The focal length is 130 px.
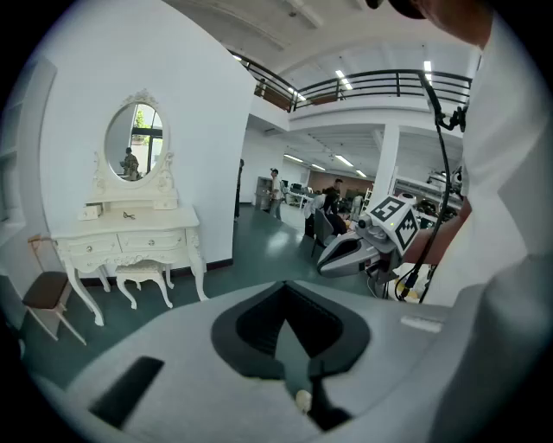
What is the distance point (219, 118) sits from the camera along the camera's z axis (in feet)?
3.284

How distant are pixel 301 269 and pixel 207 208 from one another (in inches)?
55.97

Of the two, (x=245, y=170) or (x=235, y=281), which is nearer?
(x=235, y=281)

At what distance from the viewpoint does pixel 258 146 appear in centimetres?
385.7

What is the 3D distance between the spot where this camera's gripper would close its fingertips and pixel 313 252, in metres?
2.212

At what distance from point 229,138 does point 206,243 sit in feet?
3.796

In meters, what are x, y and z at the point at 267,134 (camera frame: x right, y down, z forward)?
(-0.425, -2.830, 3.809)

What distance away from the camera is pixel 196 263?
80.2 cm

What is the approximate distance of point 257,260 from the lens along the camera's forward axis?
1.780m

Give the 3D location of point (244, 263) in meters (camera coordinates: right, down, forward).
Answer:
(-0.485, 0.572, 1.662)

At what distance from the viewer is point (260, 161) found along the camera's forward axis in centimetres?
406.6

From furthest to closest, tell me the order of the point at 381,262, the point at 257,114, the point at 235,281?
the point at 257,114 → the point at 235,281 → the point at 381,262

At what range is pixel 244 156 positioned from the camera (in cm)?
370.6

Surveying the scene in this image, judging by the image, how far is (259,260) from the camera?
1786mm

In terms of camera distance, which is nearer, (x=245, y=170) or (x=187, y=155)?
(x=187, y=155)

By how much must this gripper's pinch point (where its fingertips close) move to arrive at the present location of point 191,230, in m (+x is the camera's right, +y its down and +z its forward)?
(-0.586, 0.011, 0.641)

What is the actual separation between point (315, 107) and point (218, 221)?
3.413 metres

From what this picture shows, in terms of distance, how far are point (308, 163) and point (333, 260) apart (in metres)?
5.117

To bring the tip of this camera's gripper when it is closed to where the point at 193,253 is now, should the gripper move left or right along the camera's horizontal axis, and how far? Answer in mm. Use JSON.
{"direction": "left", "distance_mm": 603}

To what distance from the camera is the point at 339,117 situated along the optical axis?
2.323 meters

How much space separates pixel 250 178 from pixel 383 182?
357.8cm

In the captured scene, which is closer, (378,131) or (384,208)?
(384,208)

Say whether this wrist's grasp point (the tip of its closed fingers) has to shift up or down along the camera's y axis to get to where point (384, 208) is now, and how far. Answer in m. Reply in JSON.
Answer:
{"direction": "up", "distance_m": 0.076}

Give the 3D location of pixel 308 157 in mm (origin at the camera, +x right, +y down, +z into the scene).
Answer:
(1052, -2430, 4620)

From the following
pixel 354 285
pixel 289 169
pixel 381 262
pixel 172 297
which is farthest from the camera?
pixel 289 169

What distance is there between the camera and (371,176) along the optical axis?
4.427 meters

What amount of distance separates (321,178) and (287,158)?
1.551 metres
